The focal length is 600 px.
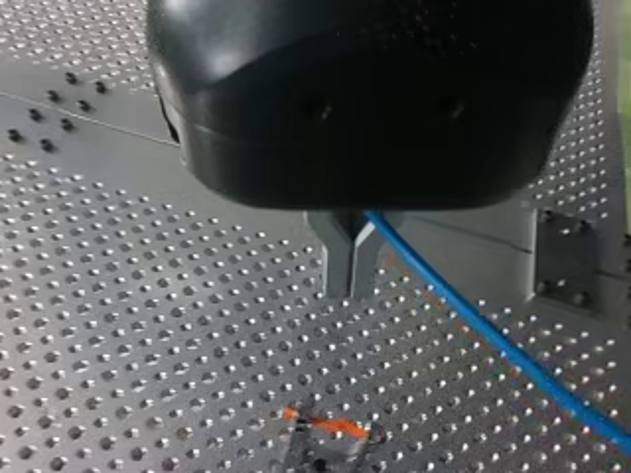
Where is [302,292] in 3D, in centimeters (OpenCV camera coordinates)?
(-1.0, 4.2, 44.6)

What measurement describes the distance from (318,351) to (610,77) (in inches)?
20.16

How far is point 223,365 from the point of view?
0.398 m

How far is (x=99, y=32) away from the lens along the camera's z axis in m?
0.625

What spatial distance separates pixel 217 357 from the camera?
40.3 centimetres

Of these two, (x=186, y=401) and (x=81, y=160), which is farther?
(x=81, y=160)

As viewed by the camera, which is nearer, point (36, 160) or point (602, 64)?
point (36, 160)

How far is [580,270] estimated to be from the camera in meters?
0.496

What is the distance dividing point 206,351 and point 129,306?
0.065 metres

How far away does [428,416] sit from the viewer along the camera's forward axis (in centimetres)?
39.4

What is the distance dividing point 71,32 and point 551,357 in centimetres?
54.6

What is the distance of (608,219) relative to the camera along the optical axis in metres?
0.545

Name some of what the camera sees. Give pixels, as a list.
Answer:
- cable [501, 339]
- orange-tabbed fork clip [328, 434]

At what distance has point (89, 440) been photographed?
35.3cm

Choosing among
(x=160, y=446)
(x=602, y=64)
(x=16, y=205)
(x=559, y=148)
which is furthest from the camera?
(x=602, y=64)

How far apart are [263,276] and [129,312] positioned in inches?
3.93

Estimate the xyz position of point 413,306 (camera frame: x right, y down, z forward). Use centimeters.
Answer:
(7.4, 5.3, 45.1)

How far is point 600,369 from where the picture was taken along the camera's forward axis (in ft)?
1.440
